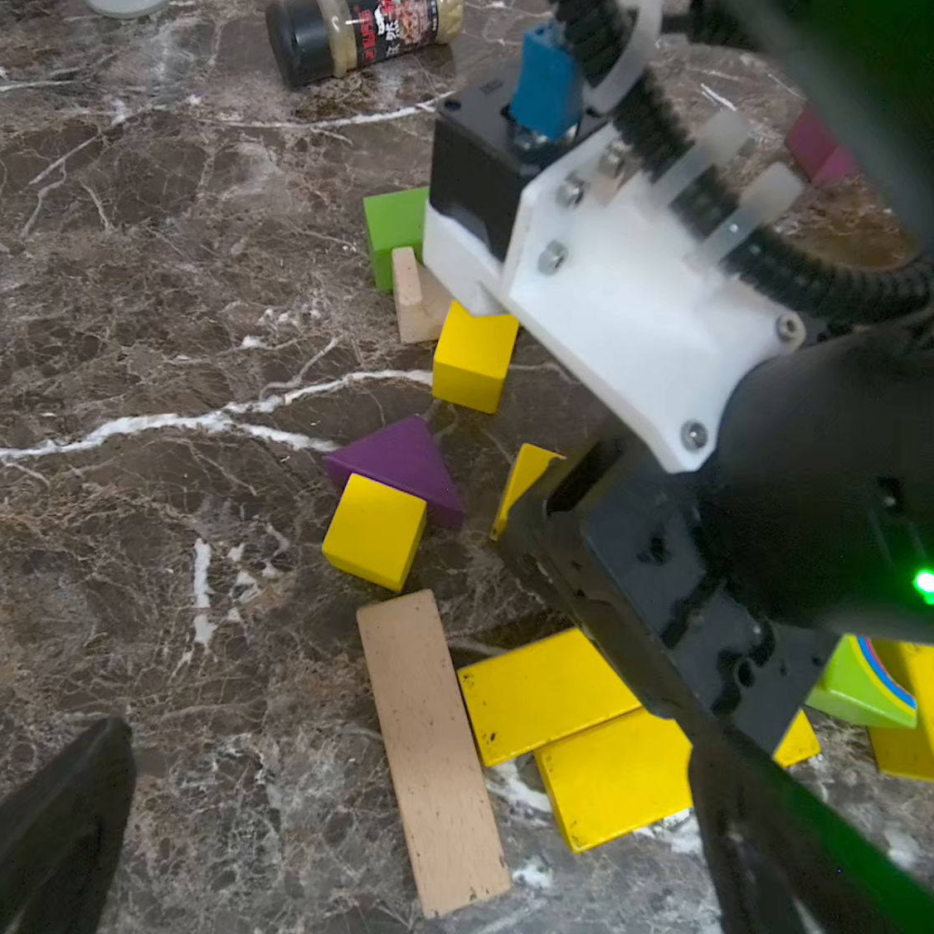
Which way, right or left, would the plain wooden plank at (x=430, y=749) travel in the picture if someone kicked it straight at the flat yellow bars at (x=609, y=765)?
Right.
To touch the plain wooden plank at (x=430, y=749) and then the flat yellow bars at (x=609, y=765), should the gripper travel to the right or left?
Right.
